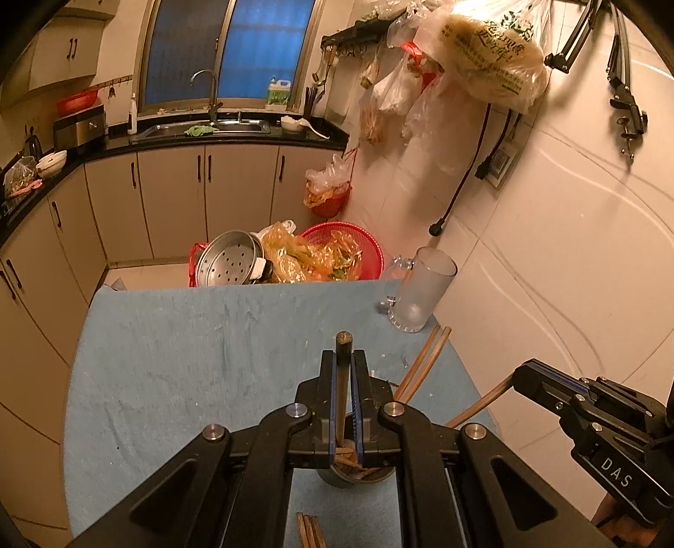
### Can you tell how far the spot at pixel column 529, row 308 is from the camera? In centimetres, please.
I'd say 42.1cm.

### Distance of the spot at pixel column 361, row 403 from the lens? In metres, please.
About 0.081m.

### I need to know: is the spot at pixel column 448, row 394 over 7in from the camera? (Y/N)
Y

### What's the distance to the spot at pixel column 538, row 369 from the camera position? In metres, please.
0.117m.

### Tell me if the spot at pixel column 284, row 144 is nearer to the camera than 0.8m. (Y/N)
N

